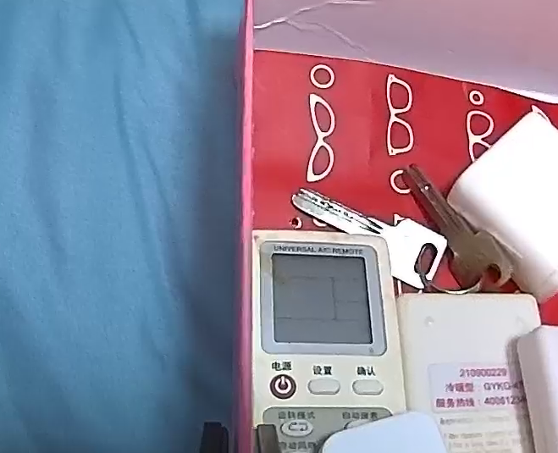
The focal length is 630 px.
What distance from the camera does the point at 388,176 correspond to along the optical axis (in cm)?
24.6

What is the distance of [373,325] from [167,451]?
78 mm

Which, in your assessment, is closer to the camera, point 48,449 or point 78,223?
point 48,449

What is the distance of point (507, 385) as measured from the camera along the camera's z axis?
0.20 m

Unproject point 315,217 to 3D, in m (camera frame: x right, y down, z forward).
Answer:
(0.013, -0.004, 0.231)

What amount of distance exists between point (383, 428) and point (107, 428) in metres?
0.09

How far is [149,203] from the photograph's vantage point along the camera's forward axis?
23.3 centimetres

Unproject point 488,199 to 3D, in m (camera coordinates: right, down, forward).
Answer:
(0.076, -0.011, 0.220)

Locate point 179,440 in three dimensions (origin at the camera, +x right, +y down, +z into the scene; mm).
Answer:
(-31, 68, 191)

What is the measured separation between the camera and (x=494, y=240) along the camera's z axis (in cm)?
22.0

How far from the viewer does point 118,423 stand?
0.632 ft

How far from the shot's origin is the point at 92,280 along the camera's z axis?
0.21 m

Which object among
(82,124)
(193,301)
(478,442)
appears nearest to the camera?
(478,442)

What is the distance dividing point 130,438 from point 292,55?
166 millimetres

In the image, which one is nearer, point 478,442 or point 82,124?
point 478,442

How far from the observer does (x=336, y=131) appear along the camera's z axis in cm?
24.8

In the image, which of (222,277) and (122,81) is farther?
(122,81)

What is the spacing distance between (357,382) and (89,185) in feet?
0.41

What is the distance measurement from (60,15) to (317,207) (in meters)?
0.16

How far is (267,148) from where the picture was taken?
24.2cm

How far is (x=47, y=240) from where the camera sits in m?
0.22

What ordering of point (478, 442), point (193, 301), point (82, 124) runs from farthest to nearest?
point (82, 124)
point (193, 301)
point (478, 442)
